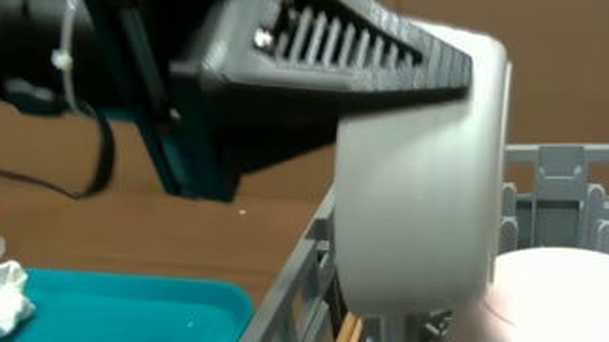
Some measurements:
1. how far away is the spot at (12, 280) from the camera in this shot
About 46.6 cm.
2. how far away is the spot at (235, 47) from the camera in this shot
About 17.0 cm.
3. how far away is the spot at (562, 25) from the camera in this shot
About 53.6 cm.
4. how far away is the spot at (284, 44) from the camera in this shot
About 18.3 cm.
